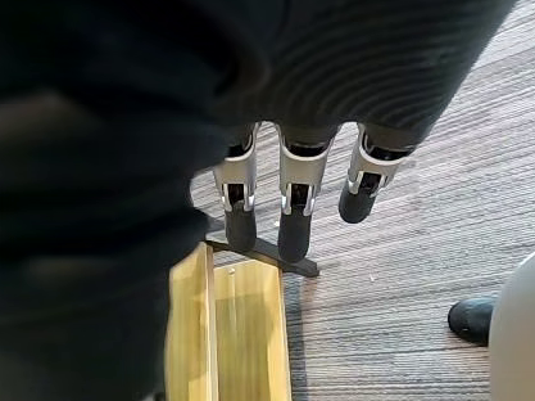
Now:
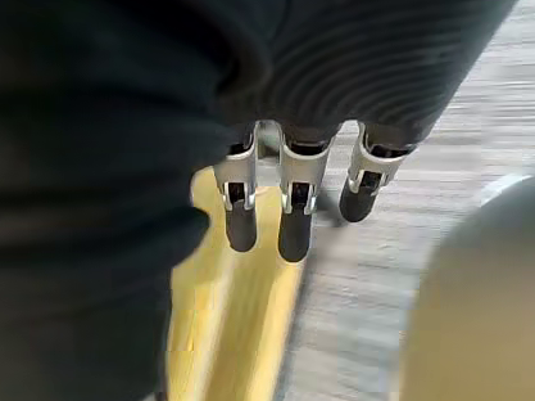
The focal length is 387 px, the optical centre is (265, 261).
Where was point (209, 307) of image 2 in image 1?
[205, 397]
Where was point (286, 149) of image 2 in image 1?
on the gripper
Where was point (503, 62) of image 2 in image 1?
hidden
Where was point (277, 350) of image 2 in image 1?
out of view
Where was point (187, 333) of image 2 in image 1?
out of view
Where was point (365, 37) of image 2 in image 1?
on the gripper
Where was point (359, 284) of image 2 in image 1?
[350, 325]
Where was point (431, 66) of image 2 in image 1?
on the gripper
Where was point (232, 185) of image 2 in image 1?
on the gripper
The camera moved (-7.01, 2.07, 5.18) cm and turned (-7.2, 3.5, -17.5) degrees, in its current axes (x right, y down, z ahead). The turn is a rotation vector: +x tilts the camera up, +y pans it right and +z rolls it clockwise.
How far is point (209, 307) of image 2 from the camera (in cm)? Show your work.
Match in image 1: (205, 397)
Lens distortion: small
Corrected for the turn = (205, 397) rotated by (7.2, -3.5, 17.5) degrees = (153, 320)
Disparity in x = 153 − 209 = -56 px
Pixels from centre = 153 − 265 = -112 px
Depth = (focal length × move right − pixels from centre × move ahead) ÷ disparity = (387 × (-7.01) − (-112) × 5.18) ÷ (-56) = (-2712.87 − (-580.16)) ÷ (-56) = -2132.71 ÷ (-56) = 38.1 cm
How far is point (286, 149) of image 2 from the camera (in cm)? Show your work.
Match in image 1: it moves with the camera, so can't triangulate
Depth by eye ≈ 12.0 cm
